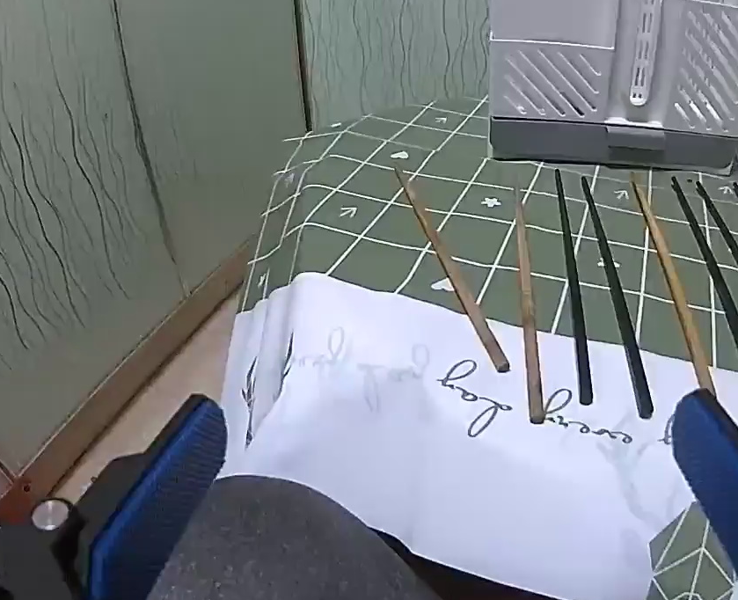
### Under 0.3m from the camera, pixel column 32, row 31?
no

### Does pixel column 600, row 545 sit beyond the 0.1m mark from the camera?
yes

### Looking at this photo, what's the depth of pixel column 583, row 535?
0.210m

### dist pixel column 247, row 1 to pixel column 693, row 409?
0.990m

### What distance separates pixel column 583, row 535 from pixel column 600, row 545?
0.009m

